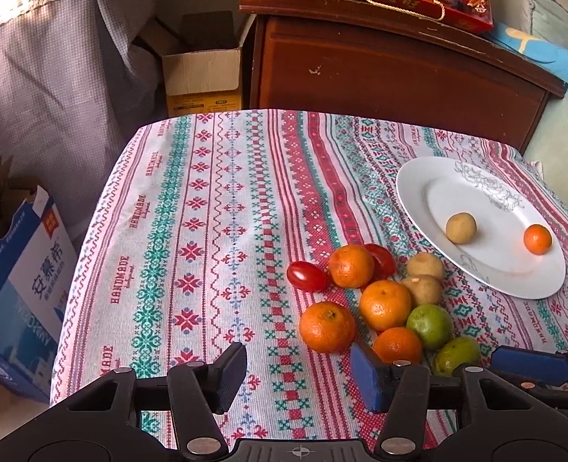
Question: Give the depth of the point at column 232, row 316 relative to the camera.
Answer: Roughly 0.199m

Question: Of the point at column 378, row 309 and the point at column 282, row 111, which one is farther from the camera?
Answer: The point at column 282, row 111

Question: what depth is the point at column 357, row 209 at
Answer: Roughly 0.289m

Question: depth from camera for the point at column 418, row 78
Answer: Roughly 0.381m

